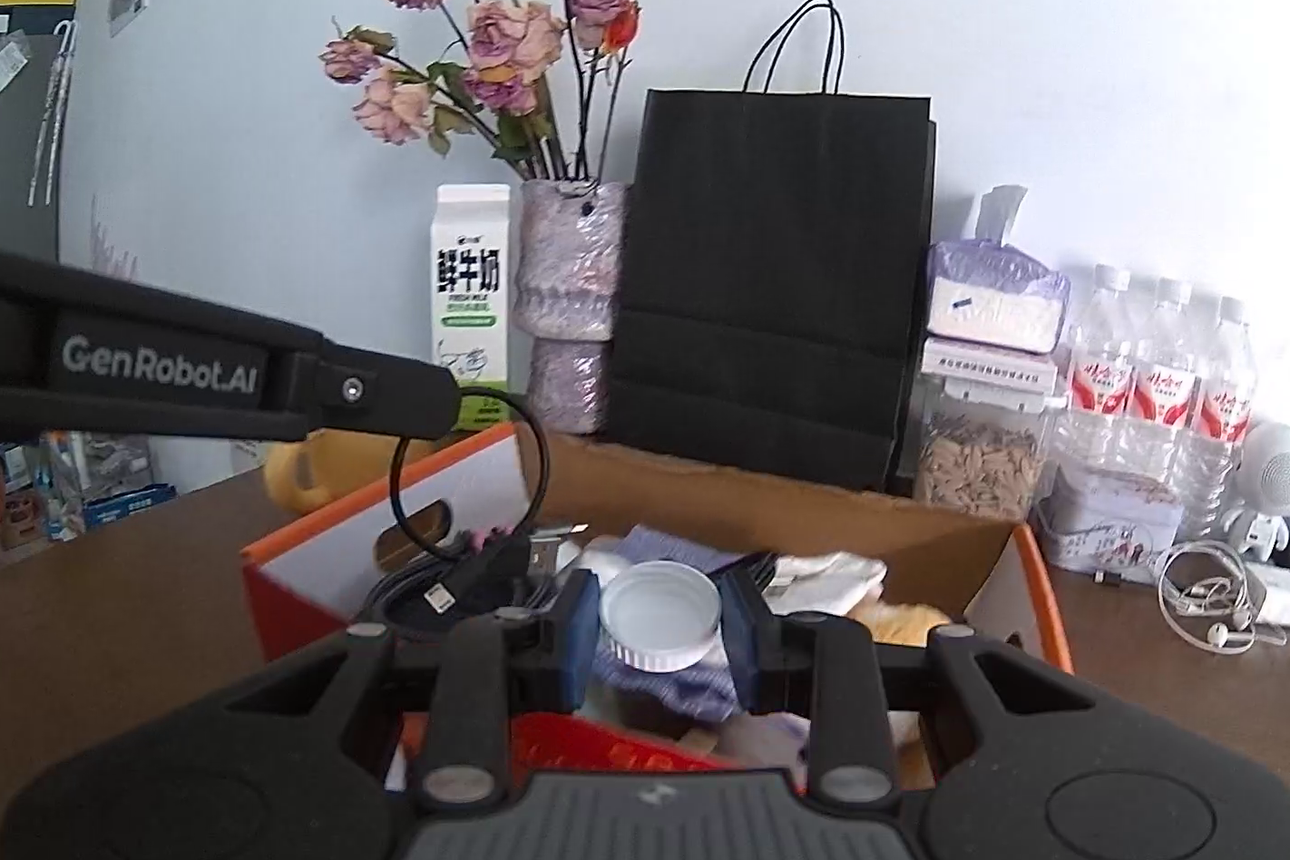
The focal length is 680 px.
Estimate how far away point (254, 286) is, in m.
1.044
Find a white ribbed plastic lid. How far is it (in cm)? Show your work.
Location: (659, 614)
Edges: (660, 561), (660, 673)
Size in pixels = 673 - 561 = 112 px
True size ≈ 2.3 cm
Depth = focal length · true size / size in pixels = 680 · 2.3 / 112 = 14.0 cm
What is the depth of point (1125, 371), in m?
0.461
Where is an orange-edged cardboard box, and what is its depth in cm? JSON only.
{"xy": [1042, 590], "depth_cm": 26.7}
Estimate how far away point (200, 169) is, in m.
1.079
